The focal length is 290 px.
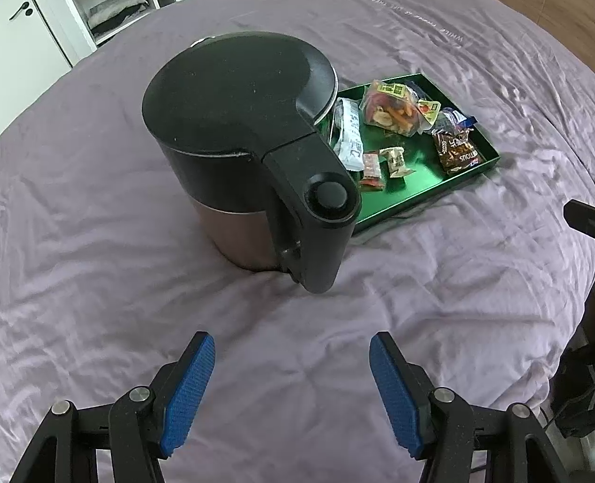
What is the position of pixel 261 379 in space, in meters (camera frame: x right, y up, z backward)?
(-0.035, -0.138, -0.266)

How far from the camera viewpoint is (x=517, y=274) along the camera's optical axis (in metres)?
0.297

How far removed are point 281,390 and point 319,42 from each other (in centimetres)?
61.6

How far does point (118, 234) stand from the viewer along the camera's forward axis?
0.342m

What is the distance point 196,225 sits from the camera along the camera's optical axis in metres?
0.348

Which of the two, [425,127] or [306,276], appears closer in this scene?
[306,276]

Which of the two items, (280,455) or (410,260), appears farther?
(410,260)

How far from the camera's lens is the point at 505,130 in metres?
0.403

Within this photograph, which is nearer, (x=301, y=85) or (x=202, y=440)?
(x=301, y=85)

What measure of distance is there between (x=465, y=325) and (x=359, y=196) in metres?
0.239

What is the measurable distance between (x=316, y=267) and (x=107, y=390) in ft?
0.968

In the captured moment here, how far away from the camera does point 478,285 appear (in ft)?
0.965

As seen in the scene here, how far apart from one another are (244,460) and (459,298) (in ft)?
0.953

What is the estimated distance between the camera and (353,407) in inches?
9.69

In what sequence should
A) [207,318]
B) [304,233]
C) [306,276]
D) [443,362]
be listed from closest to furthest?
[304,233] < [306,276] < [443,362] < [207,318]

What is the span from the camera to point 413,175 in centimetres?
38.1

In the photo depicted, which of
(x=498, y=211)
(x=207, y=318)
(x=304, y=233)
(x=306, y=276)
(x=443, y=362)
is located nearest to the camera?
(x=304, y=233)

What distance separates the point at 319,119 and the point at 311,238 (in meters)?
0.069

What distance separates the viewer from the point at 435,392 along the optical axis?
0.072 metres

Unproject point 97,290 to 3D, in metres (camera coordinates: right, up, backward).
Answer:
(-0.261, -0.060, -0.311)

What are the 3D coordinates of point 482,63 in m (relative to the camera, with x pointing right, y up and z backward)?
(0.426, 0.417, -0.471)

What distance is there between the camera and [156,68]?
0.511 m

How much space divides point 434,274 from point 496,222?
13.2 centimetres
